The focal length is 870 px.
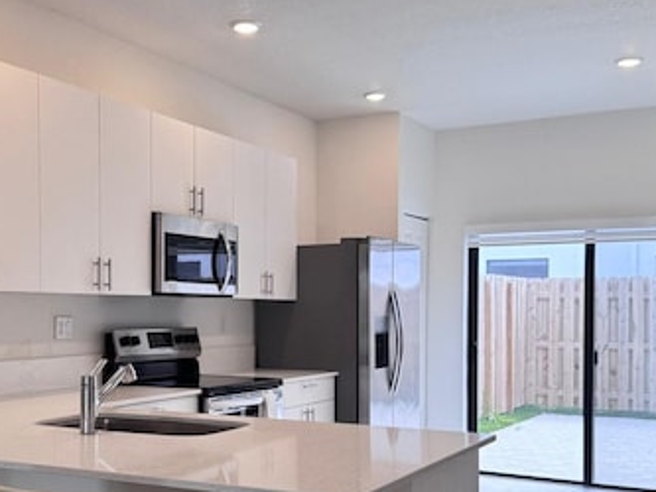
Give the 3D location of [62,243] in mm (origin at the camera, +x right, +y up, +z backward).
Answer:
(-1102, 12, -3572)

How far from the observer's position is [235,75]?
509 centimetres

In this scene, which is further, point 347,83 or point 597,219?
point 597,219

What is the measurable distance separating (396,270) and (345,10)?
2043 millimetres

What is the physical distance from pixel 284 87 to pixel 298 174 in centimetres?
81

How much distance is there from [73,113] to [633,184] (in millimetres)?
4024

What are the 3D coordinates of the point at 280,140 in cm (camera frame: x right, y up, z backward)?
(-32, 69, -585)

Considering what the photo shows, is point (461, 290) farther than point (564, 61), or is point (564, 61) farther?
point (461, 290)

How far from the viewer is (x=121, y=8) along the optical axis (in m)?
3.97

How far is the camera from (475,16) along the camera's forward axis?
13.7 ft

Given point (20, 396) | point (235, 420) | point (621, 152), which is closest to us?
point (235, 420)

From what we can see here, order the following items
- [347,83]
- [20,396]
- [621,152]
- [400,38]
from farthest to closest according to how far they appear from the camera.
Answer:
[621,152] → [347,83] → [400,38] → [20,396]

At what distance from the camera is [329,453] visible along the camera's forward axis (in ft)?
7.19

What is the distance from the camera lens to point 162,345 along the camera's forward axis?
4.52m

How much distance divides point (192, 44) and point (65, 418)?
2.24 m

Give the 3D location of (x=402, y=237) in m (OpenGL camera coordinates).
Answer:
(0.52, 0.05, -6.20)

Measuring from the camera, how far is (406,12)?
13.4 ft

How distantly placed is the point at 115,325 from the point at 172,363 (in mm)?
406

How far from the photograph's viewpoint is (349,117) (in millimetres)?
6187

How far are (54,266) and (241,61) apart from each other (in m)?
1.81

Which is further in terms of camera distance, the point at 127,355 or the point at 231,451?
the point at 127,355

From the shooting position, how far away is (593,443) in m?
6.29

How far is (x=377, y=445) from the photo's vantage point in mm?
2323
